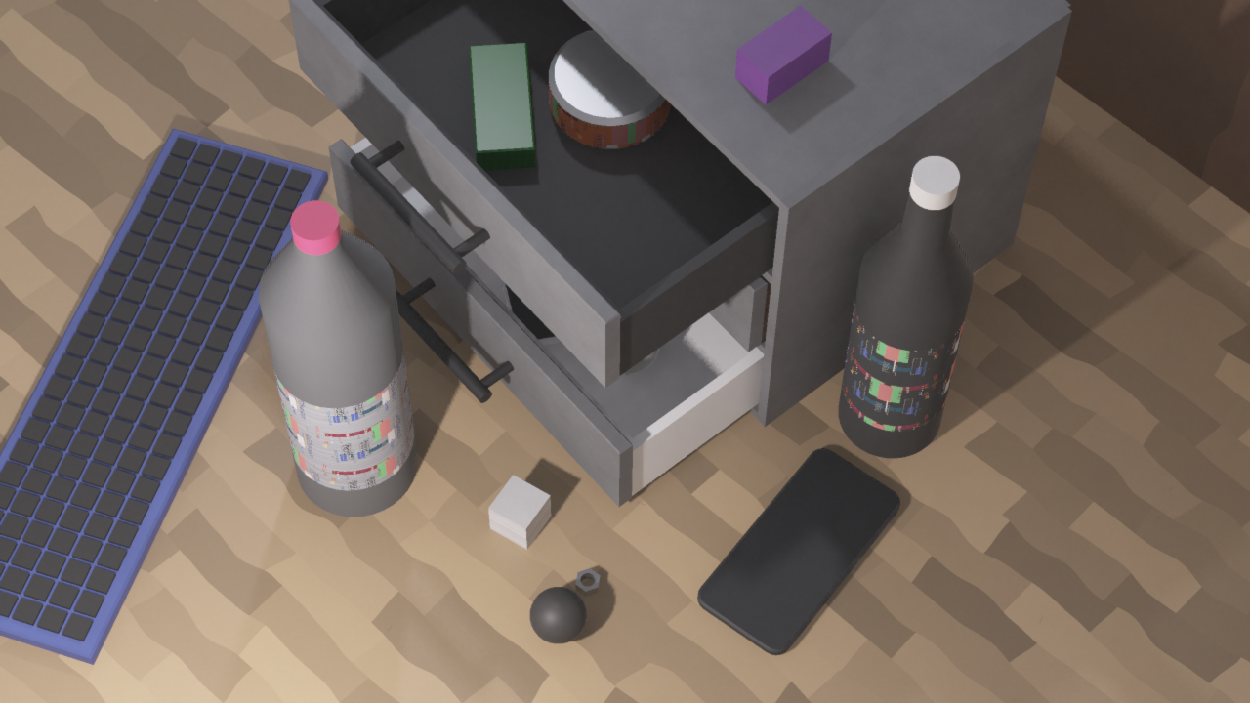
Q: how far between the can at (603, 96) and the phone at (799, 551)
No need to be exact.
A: about 0.4 metres
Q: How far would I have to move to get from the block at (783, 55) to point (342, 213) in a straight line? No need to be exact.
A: about 0.5 metres
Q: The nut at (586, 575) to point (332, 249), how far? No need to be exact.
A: about 0.3 metres
